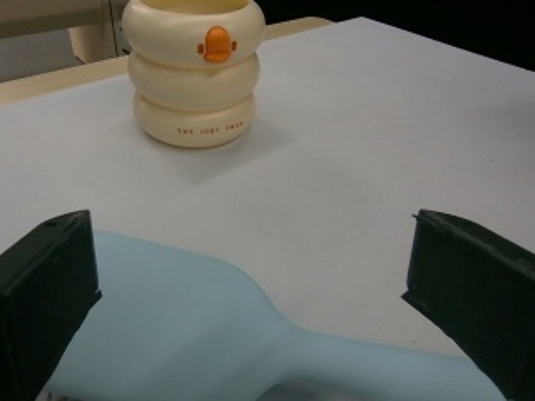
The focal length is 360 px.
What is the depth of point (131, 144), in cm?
29.5
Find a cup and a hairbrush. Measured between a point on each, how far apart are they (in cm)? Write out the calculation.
Cup: at (194, 71), depth ≈ 24.6 cm
Hairbrush: at (204, 326), depth ≈ 18.3 cm
Offset in the image plane ≈ 15.2 cm
Depth offset = 24.6 - 18.3 = 6.3 cm
Distance = √(offset in the image plane² + depth offset²) = √(15.2² + 6.3²) = 16.5 cm
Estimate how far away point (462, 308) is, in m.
0.077
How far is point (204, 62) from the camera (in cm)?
23.8
